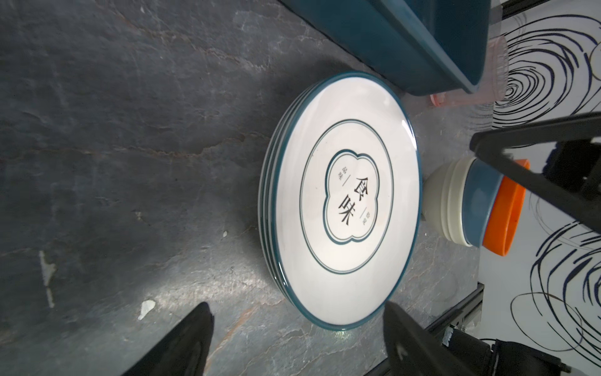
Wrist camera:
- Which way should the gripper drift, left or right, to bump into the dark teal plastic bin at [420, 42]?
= right
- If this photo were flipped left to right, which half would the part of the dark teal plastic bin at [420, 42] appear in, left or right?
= left
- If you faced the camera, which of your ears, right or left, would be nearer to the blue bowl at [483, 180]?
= left
